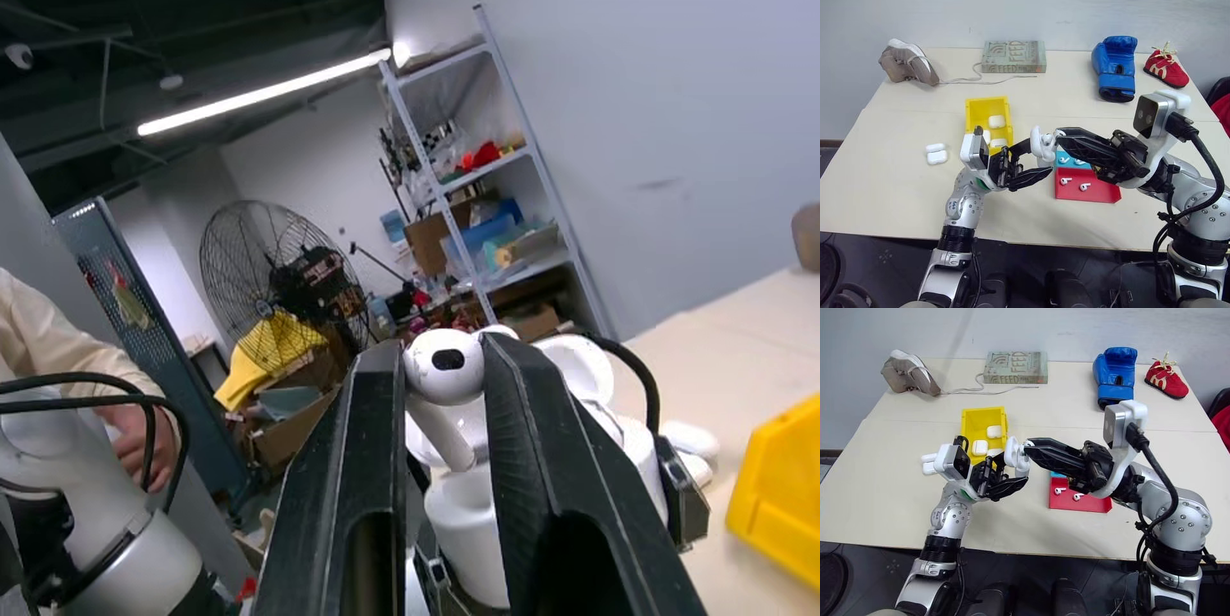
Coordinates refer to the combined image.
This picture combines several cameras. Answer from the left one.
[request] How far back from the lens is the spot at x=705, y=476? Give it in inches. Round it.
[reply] about 16 inches
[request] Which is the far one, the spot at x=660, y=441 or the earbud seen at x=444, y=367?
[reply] the spot at x=660, y=441
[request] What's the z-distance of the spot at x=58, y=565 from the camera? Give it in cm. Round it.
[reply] about 22 centimeters
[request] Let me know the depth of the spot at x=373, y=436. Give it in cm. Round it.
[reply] about 7 centimeters
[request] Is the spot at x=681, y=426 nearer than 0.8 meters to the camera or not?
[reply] yes
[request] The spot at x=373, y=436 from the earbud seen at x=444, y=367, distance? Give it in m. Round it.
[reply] about 0.03 meters
